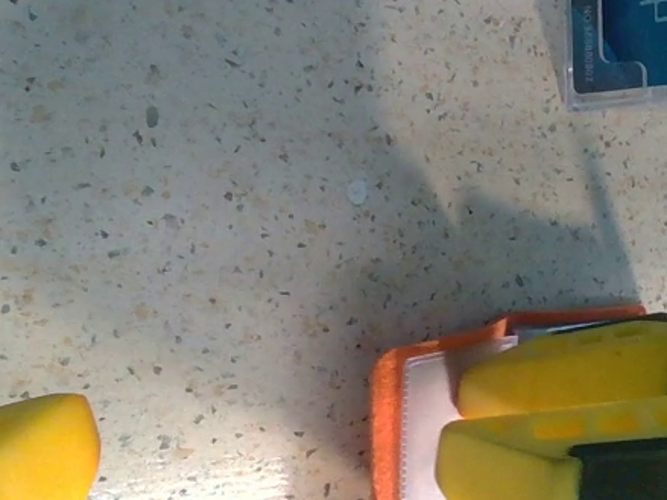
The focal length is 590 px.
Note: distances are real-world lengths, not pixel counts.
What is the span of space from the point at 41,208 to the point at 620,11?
0.636 feet

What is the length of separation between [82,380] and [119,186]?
0.052 metres

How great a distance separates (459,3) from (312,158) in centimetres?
7.5

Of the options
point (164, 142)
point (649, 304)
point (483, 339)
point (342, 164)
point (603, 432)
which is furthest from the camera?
point (649, 304)

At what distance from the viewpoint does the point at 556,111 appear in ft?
0.698

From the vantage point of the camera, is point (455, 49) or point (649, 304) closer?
point (455, 49)

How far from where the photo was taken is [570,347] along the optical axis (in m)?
0.170

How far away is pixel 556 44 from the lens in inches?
8.26

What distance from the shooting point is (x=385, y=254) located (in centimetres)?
19.1

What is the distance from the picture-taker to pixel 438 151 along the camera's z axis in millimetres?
195

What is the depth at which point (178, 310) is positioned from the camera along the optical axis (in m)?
0.169

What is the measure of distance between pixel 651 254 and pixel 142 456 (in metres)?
0.206

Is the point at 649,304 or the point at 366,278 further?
the point at 649,304

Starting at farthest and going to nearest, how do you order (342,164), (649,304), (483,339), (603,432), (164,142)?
(649,304)
(483,339)
(342,164)
(164,142)
(603,432)

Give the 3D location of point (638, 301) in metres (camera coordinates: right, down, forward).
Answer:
(0.128, 0.022, 0.239)

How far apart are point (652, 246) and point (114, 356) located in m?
0.209

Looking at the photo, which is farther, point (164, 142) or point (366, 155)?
point (366, 155)

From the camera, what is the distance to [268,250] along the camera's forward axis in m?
0.177

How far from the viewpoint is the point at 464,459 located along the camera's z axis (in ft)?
0.429

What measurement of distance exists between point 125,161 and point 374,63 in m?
0.080

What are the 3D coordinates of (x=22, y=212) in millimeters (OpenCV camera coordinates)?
(-77, -10, 152)

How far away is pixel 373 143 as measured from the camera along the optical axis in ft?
0.610

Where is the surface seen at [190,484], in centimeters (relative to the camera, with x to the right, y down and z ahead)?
(-4.0, 6.6, 17.6)
